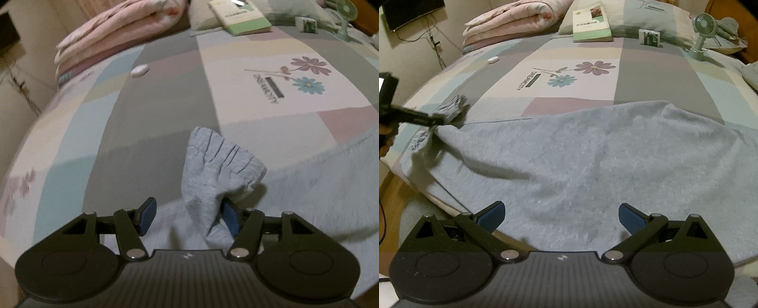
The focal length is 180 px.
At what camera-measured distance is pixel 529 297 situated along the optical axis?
37 mm

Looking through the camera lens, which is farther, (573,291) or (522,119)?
(522,119)

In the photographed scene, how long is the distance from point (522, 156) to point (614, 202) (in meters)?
0.149

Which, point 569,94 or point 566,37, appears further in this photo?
point 566,37

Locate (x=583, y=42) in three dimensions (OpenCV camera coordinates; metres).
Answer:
(0.084, -0.507, 0.609)

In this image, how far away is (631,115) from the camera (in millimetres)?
266

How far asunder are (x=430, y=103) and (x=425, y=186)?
503 mm

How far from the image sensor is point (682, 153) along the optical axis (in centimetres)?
21.1

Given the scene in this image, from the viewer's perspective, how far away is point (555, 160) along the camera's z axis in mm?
244

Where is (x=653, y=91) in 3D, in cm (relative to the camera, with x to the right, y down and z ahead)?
(19.4, -15.4, 32.0)

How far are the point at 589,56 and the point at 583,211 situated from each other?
508 millimetres

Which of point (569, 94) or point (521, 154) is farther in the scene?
point (569, 94)

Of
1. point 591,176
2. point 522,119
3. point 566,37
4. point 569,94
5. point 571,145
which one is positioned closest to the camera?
point 591,176

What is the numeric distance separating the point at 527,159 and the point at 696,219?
0.225 meters

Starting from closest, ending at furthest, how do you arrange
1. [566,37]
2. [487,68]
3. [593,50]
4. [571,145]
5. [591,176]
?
[591,176] < [571,145] < [593,50] < [487,68] < [566,37]

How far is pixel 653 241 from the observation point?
0.223ft

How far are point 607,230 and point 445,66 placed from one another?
212.7cm

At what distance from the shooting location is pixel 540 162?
0.811 feet

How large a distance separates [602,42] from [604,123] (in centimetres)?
54.1

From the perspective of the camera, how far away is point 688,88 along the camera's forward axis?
0.315m

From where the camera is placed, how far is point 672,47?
1.611ft

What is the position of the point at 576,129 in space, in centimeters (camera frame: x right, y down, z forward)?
(2.1, -5.3, 27.1)

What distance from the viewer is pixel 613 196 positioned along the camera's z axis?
7.81 inches
